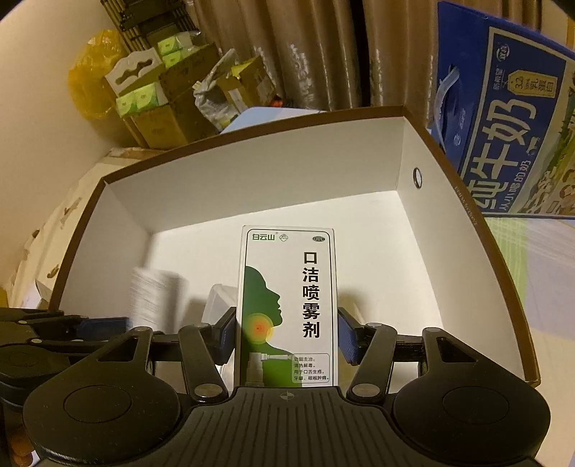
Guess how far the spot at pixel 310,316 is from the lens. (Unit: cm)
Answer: 12.6 centimeters
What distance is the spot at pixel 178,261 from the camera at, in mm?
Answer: 311 millimeters
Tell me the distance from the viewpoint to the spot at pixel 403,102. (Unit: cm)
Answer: 110.4 centimeters
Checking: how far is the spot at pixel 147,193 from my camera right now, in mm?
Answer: 281 millimeters
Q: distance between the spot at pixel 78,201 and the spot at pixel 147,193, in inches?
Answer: 47.2 inches
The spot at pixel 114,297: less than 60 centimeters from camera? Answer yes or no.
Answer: Yes
